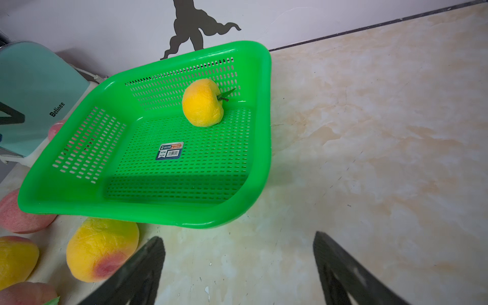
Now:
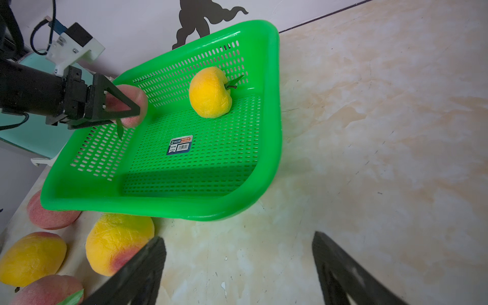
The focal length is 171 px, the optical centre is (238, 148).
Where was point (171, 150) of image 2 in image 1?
[160, 155]
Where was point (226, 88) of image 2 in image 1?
[219, 99]
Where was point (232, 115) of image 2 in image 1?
[223, 125]
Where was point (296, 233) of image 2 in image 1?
[276, 240]
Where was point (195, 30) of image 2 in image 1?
[189, 39]
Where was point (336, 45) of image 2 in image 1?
[318, 70]
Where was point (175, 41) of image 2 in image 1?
[168, 47]
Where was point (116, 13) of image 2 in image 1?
[109, 14]
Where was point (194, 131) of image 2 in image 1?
[184, 138]
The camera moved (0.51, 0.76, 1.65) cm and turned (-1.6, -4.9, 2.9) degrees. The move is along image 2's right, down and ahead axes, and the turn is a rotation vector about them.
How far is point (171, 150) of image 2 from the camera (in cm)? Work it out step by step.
Same point in image 1: (160, 155)
Lens distortion: small
Corrected for the turn = (160, 155) rotated by (1.6, 4.9, -2.9) degrees = (177, 154)
Parallax in x = 177 - 171 = 6 px, too small to triangulate
Estimated depth ≈ 33.0 cm
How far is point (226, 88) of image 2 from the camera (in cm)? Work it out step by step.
Same point in image 1: (219, 99)
Lens distortion: small
Corrected for the turn = (219, 99) rotated by (1.6, 4.9, -2.9) degrees = (231, 95)
Parallax in y = 95 - 88 = 7 px, too small to triangulate
Estimated depth ≈ 29.4 cm
